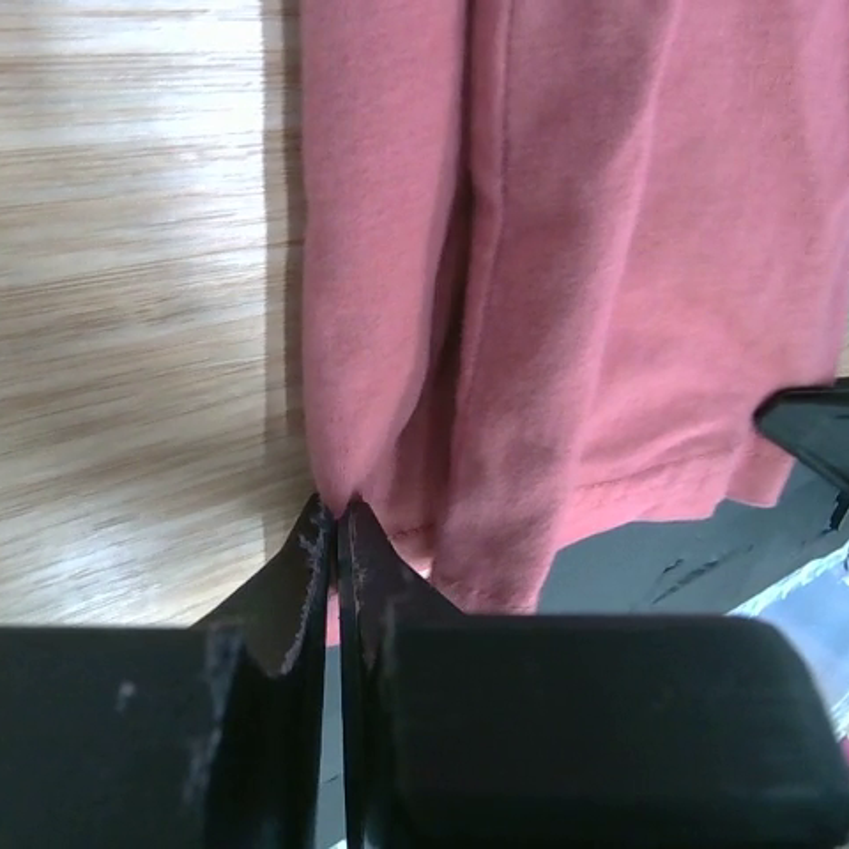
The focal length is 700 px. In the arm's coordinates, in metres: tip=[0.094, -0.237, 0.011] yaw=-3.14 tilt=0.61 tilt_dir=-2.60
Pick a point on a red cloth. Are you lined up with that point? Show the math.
Red cloth: pixel (586, 207)
Spot straight below the gripper: (331, 506)
Offset right in the image ≈ 0.048 m
Offset up in the image ≈ 0.061 m
Image right, in the arm's axes = (cos(yaw), sin(yaw)) = (cos(-3.14), sin(-3.14)) = (-1.000, -0.002)
Image up, in the arm's axes = (-sin(yaw), cos(yaw)) = (0.002, -1.000)
Move = offset right × image right + offset up × image up = 0.048 × (-1.000, -0.002) + 0.061 × (0.002, -1.000) = (-0.048, -0.061) m
Goal = tip + move = (0.094, -0.237) + (-0.048, -0.061) = (0.046, -0.298) m
Length of the move = √((-0.048)² + (-0.061)²) = 0.078 m
Lined up (within 0.02 m)? 0.078 ≥ 0.02, so no
